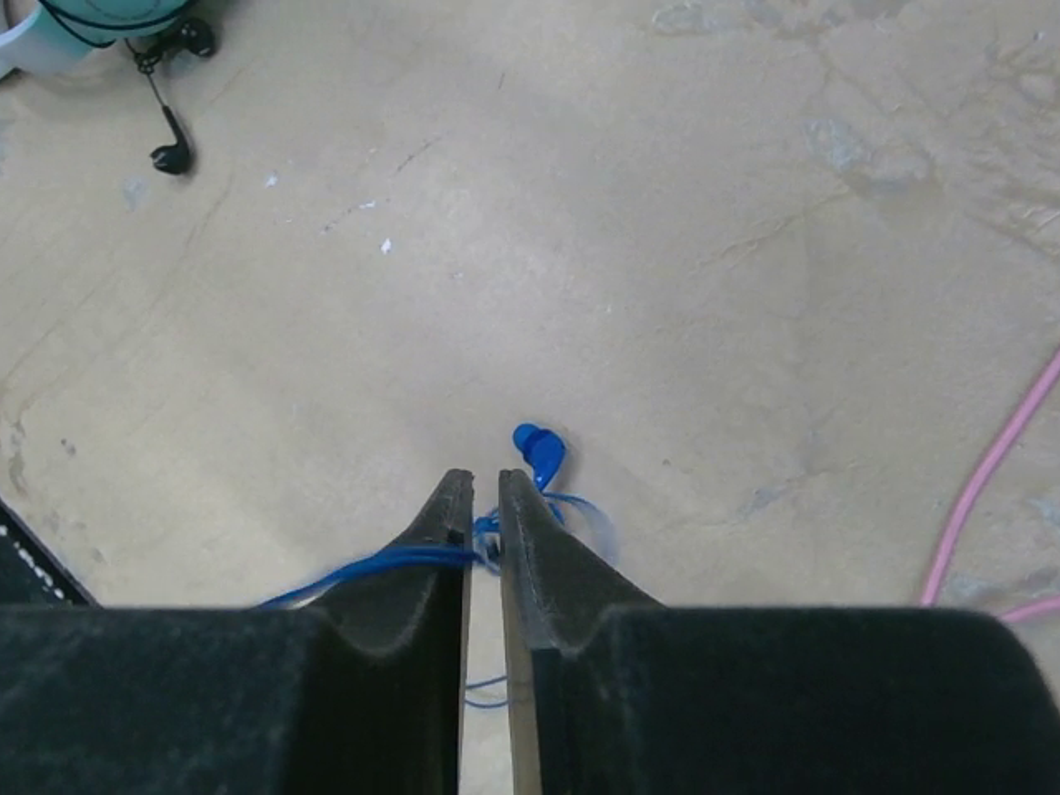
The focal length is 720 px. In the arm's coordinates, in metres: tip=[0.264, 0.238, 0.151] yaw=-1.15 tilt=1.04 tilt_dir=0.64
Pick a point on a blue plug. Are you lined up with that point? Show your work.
Blue plug: pixel (539, 446)
Going straight down, the gripper lands at: (612, 482)
Offset right in the image ≈ -0.024 m
Offset up in the image ≈ 0.014 m
Image right, in the arm's axes = (cos(yaw), sin(yaw)) = (cos(-1.15), sin(-1.15)) = (0.408, -0.913)
Image up, in the arm's axes = (-sin(yaw), cos(yaw)) = (0.913, 0.408)
Move = offset right × image right + offset up × image up = -0.024 × (0.408, -0.913) + 0.014 × (0.913, 0.408) = (0.003, 0.028) m
Goal = tip + move = (0.264, 0.238) + (0.003, 0.028) = (0.267, 0.266) m
Length of the move = √(0.003² + 0.028²) = 0.028 m
Lined up (within 0.02 m)? 0.028 ≥ 0.02, so no
